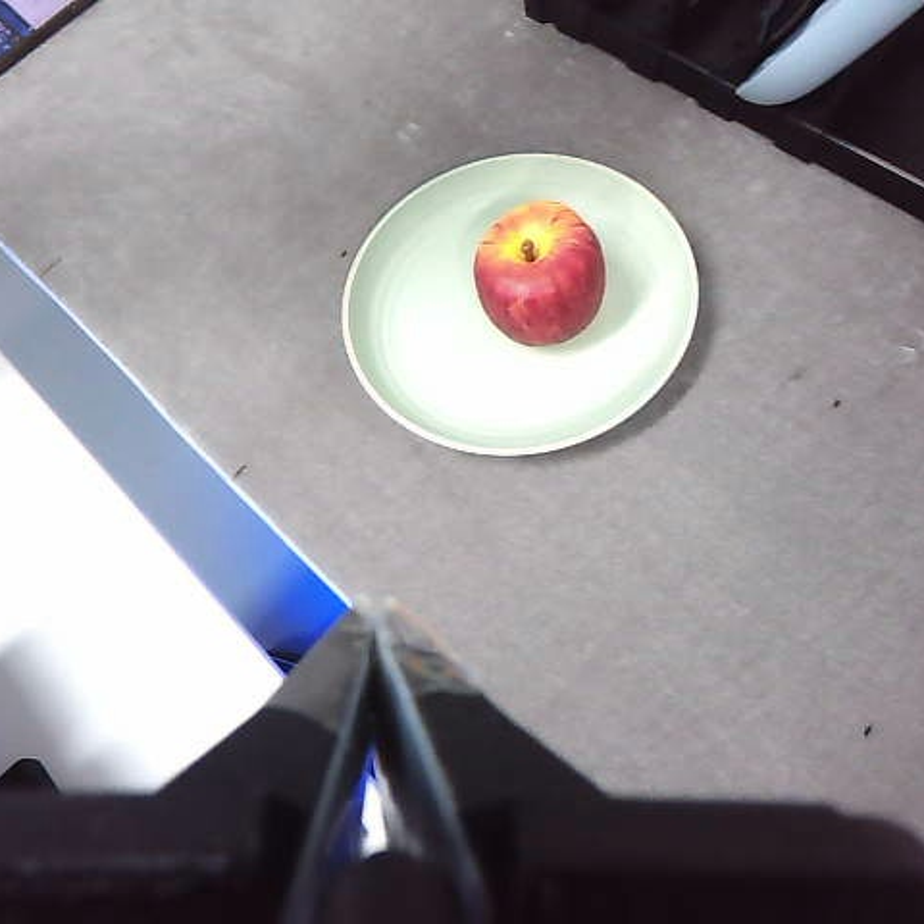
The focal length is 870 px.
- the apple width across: 7.5 cm
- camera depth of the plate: 52.7 cm
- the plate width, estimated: 20.3 cm
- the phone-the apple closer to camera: The apple
